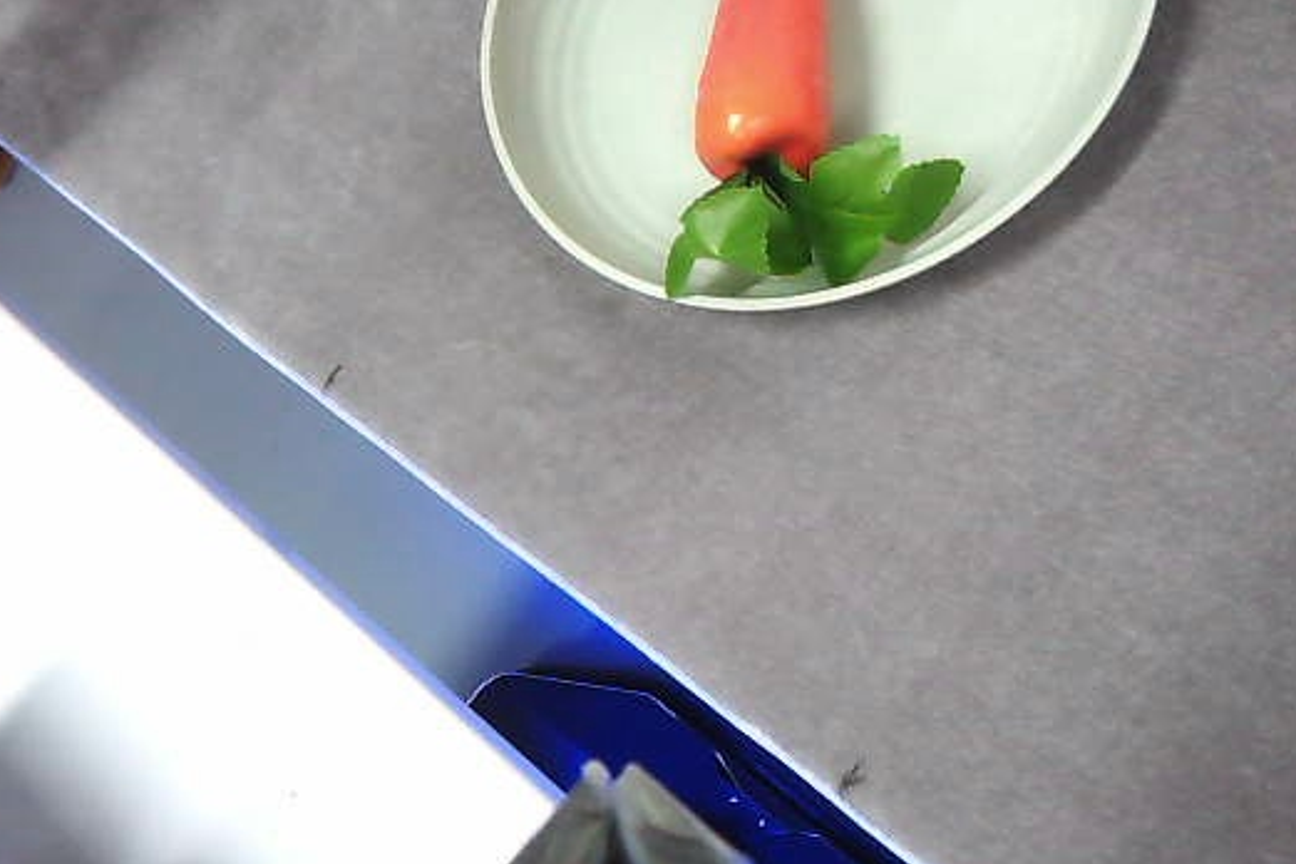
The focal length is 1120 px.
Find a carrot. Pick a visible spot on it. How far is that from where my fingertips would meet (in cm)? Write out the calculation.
Where the fingertips would meet: pixel (614, 803), depth ≈ 13.4 cm
Carrot: pixel (763, 105), depth ≈ 30.9 cm
Ahead = object depth - fingertip depth = 30.9 - 13.4 = 17.5 cm
Right of the fingertips ≈ 4.1 cm
Down from the fingertips ≈ -15.9 cm
Distance = √(ahead² + right² + down²) = √(17.5² + 4.1² + (-15.9)²) = 24.0 cm
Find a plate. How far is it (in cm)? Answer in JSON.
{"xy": [1001, 83], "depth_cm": 32.9}
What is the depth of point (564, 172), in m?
0.367
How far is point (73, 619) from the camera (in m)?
0.404
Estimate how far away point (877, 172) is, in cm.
29.6
